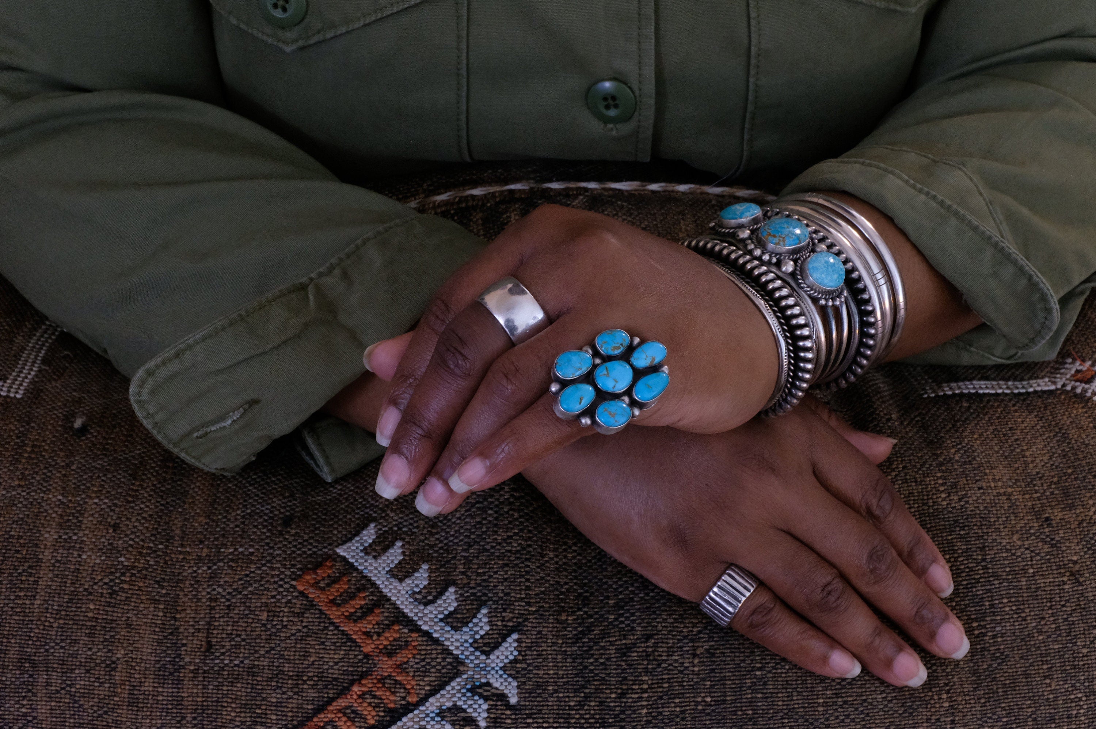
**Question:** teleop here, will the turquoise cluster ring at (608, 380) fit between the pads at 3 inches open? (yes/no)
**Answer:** yes

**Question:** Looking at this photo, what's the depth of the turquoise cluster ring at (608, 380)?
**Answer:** 15.6 inches

